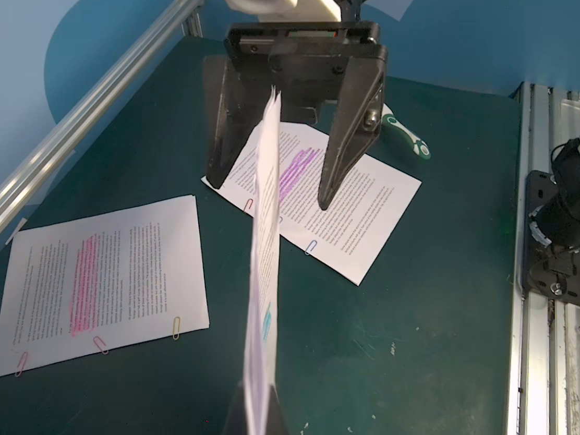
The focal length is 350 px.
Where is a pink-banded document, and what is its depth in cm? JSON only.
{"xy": [105, 282], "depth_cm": 50.7}
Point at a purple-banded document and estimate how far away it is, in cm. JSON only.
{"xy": [354, 208], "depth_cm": 55.0}
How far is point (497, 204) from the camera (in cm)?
54.2
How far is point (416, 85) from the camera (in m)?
0.690
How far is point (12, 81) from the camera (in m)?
0.508
